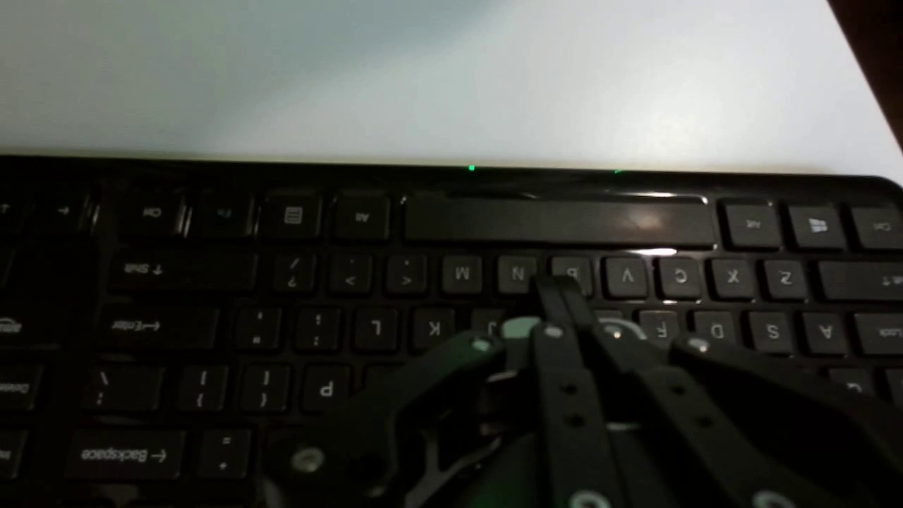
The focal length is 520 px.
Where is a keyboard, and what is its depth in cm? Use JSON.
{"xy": [461, 275], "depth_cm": 17.7}
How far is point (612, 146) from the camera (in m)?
0.213
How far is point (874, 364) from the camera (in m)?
0.174
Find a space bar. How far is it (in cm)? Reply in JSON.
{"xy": [558, 221], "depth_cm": 18.5}
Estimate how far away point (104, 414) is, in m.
0.159
